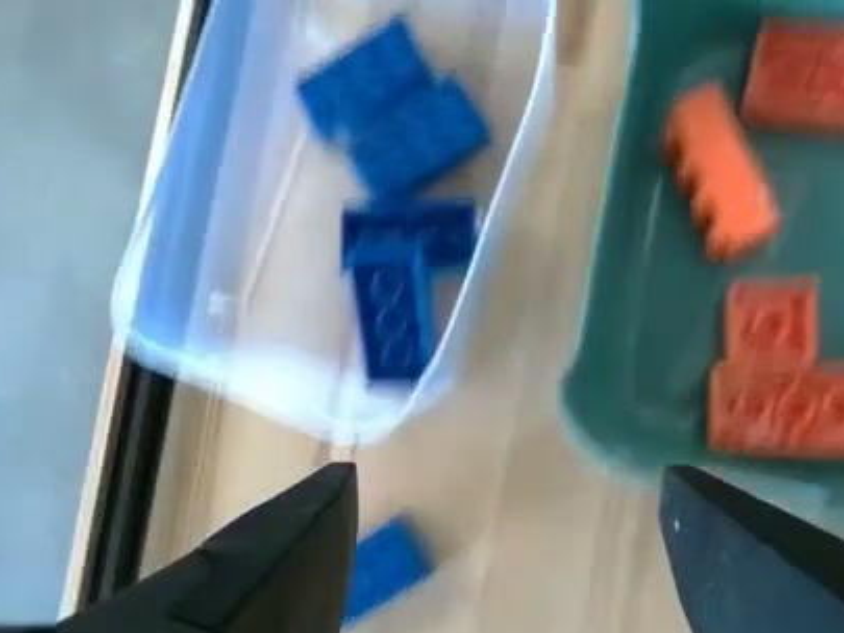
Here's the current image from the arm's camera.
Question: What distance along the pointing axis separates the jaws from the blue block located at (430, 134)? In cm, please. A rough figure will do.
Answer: Approximately 23 centimetres

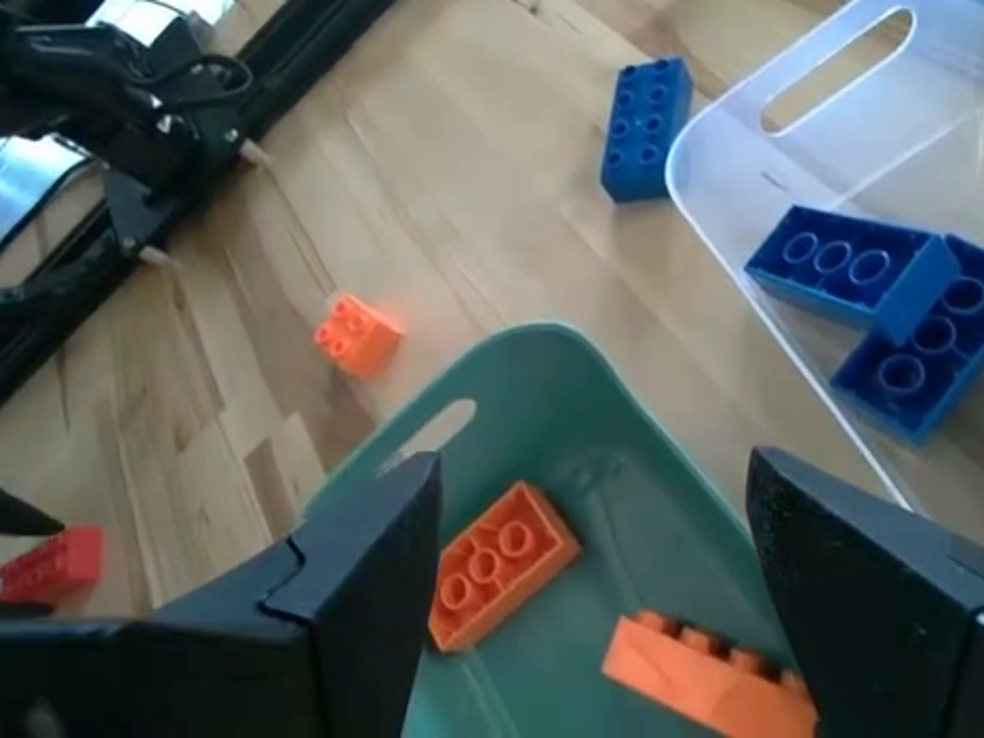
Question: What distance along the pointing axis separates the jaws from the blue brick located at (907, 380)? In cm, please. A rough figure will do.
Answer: Approximately 11 centimetres

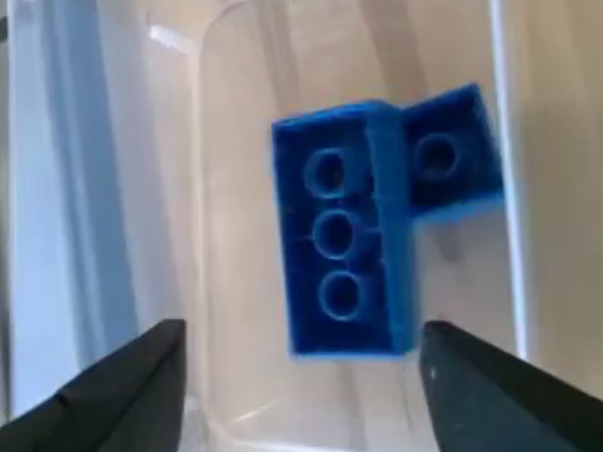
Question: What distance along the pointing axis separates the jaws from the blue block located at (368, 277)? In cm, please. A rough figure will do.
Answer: Approximately 4 centimetres

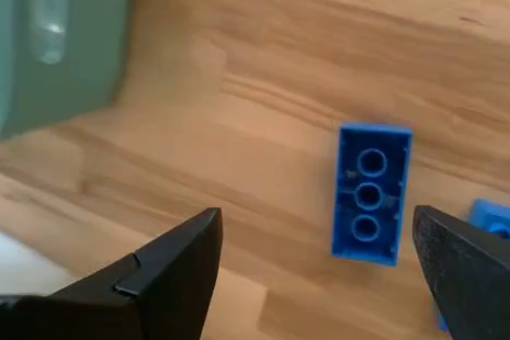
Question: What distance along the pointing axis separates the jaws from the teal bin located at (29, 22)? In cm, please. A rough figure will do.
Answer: Approximately 5 centimetres

